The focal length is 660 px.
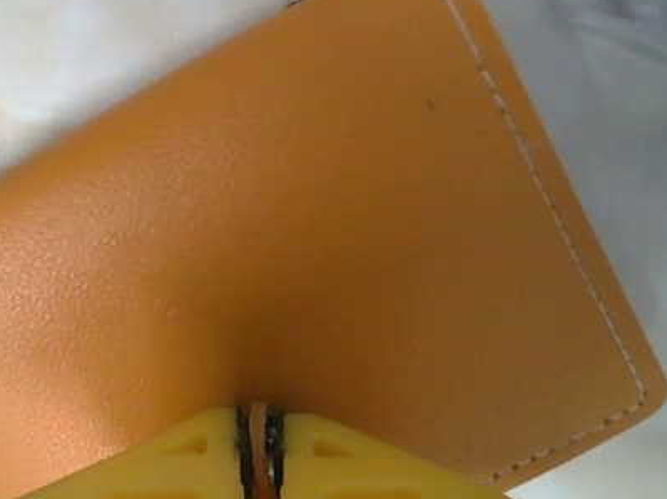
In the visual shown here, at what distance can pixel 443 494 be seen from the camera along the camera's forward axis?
0.233 feet

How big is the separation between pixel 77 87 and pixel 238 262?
33mm

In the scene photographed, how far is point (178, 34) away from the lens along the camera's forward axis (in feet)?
0.279

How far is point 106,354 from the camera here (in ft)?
0.303

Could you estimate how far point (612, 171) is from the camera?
0.320 ft

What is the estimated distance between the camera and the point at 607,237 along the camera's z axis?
10.2 centimetres

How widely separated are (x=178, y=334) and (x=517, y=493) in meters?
0.067

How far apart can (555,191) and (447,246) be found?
0.62 inches

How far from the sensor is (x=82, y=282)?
0.289ft

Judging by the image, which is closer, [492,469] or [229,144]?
[229,144]

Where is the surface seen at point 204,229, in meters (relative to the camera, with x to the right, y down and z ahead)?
(-0.017, -0.003, 0.088)

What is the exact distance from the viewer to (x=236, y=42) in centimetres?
8.2

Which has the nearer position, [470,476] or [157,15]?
[157,15]

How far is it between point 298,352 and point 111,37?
0.051 m

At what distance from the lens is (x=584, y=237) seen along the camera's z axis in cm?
9.3

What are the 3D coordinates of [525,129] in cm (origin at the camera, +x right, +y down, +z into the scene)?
(2.5, -1.6, 8.7)

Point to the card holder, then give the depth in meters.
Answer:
(228, 242), 0.089 meters
